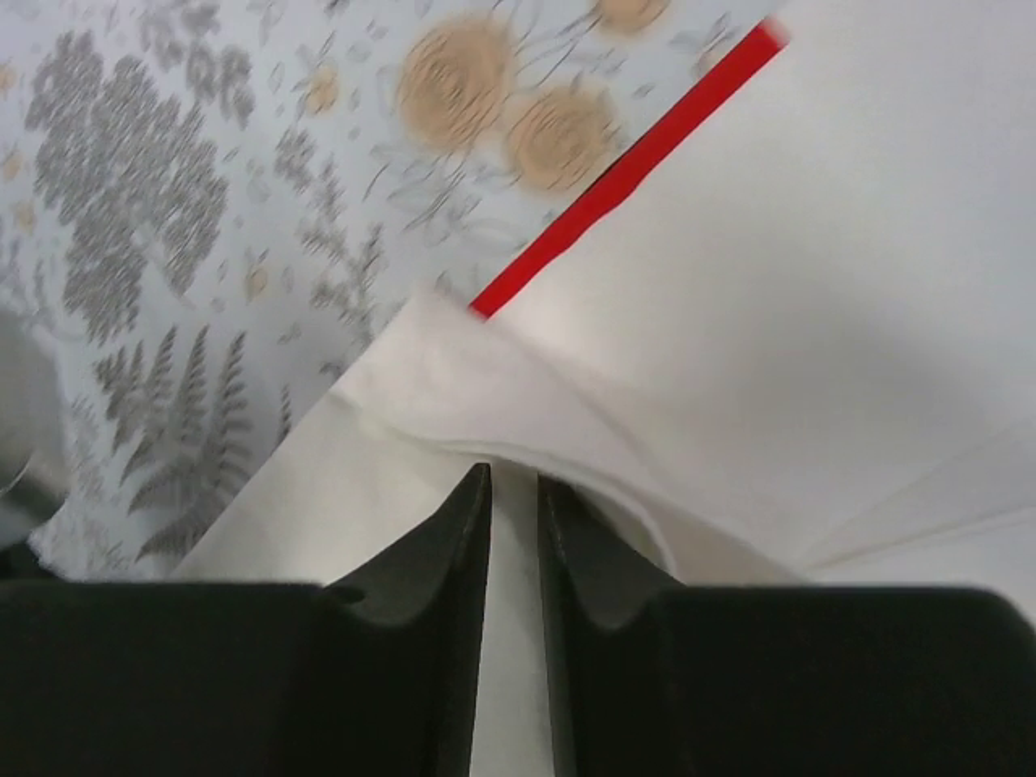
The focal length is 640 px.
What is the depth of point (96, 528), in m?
0.256
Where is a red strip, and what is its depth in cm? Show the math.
Position in the image: (764, 41)
Edges: (482, 313), (775, 31)
Apparent span = √((775 - 482)² + (313 - 31)²) = 407 px
True span ≈ 9.7 cm
Depth = focal length × true span / apparent span = 640 × 9.7 / 407 = 15.3 cm
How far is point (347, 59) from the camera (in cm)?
20.3
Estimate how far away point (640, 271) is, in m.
0.156
